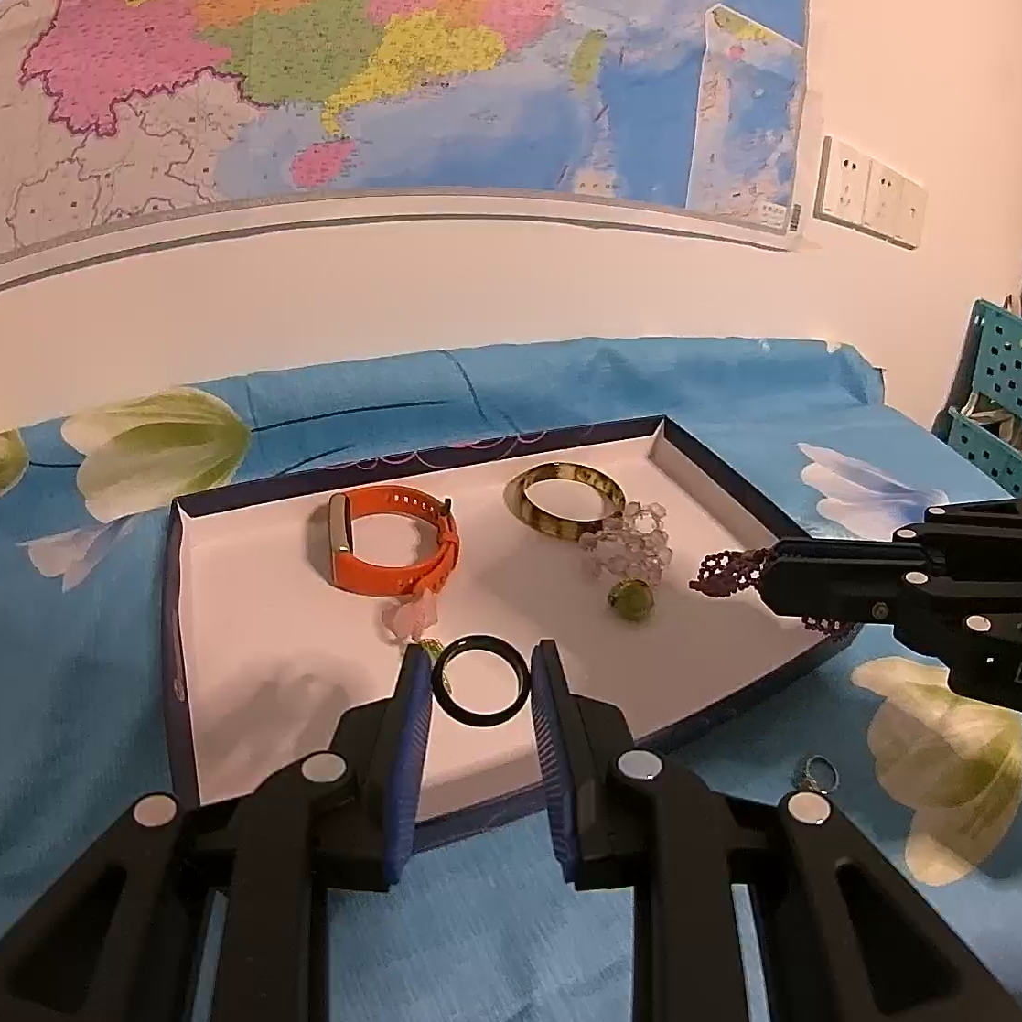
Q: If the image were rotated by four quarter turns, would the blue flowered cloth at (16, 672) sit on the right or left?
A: left
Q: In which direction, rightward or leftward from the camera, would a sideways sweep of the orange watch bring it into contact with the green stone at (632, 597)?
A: rightward
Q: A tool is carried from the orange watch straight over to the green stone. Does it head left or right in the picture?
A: right
